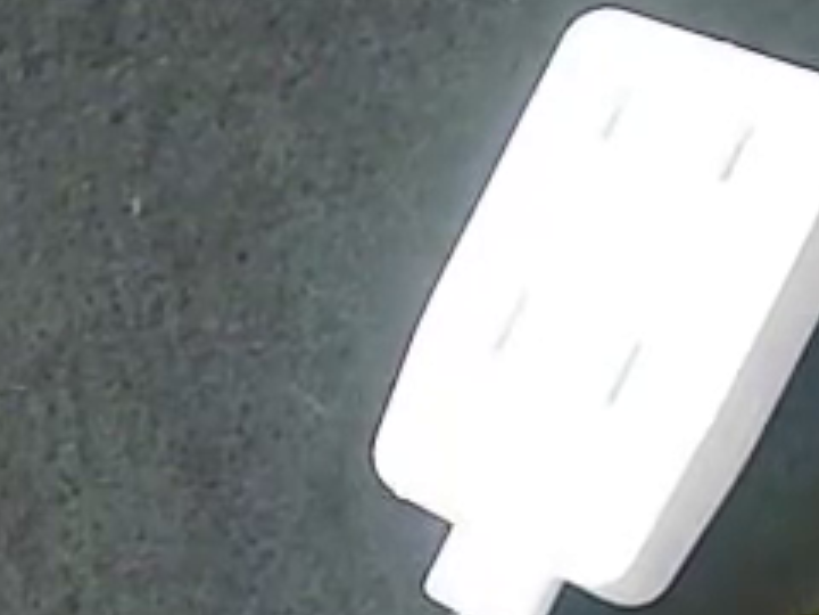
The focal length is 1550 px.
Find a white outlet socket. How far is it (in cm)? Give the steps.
Position in the image: (626, 343)
Edges: (506, 545), (752, 53)
Size in the image = √((752 - 506)² + (545 - 53)²) = 550 px
True size ≈ 4.8 cm
Depth = focal length × true size / size in the image = 1550 × 4.8 / 550 = 13.5 cm
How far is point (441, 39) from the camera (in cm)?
17.1
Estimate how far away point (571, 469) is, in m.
0.136
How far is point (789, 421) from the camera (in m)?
0.149
